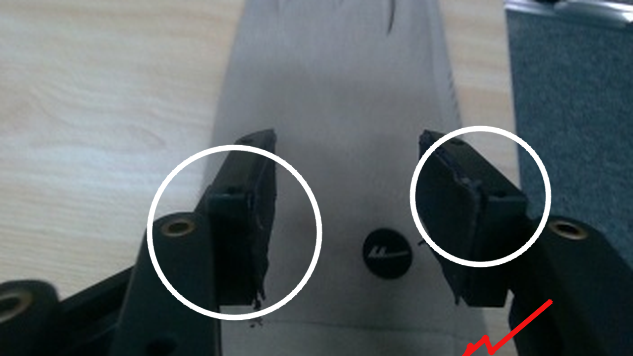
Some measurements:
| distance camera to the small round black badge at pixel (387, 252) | 12.6 cm. |
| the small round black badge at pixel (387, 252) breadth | 1.5 cm. |
